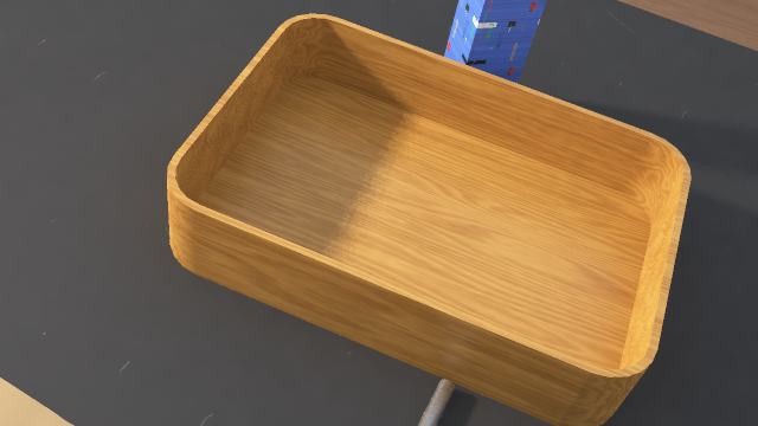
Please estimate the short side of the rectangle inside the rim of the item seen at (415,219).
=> 6.9 inches
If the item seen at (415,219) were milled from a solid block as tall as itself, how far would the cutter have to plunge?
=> 2.0 inches
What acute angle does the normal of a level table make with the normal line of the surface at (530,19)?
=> 90°
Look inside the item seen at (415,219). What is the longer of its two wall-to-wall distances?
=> 10.1 inches
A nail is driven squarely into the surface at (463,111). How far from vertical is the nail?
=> 90°
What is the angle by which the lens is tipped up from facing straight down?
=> 41°
